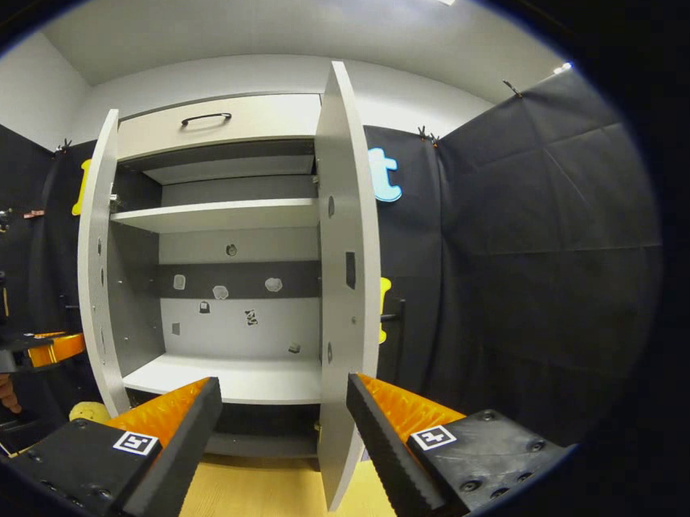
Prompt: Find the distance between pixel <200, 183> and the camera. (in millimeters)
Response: 677

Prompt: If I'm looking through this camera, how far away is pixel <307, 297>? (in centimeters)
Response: 76.1

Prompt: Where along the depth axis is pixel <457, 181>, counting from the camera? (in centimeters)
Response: 104.4

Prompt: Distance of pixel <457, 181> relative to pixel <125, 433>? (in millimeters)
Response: 1252

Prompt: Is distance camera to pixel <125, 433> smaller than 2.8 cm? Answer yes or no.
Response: No

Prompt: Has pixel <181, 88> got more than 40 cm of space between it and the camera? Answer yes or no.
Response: Yes

